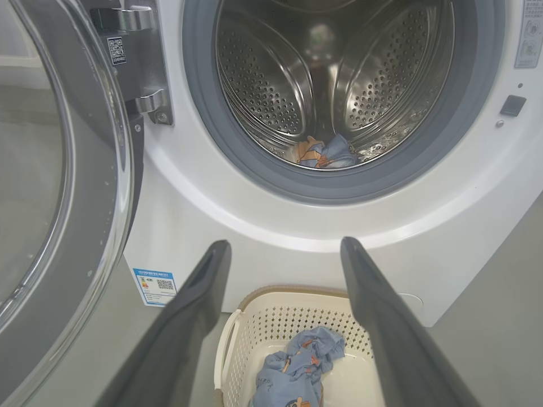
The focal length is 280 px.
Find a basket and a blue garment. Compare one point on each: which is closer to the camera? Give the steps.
Basket: pixel (279, 311), depth ≈ 48.2 cm
Blue garment: pixel (289, 388), depth ≈ 38.7 cm
Comparison: 38.7 < 48.2
Answer: blue garment
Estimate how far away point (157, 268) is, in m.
0.452
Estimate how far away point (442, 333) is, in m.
0.564
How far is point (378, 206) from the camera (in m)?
0.394
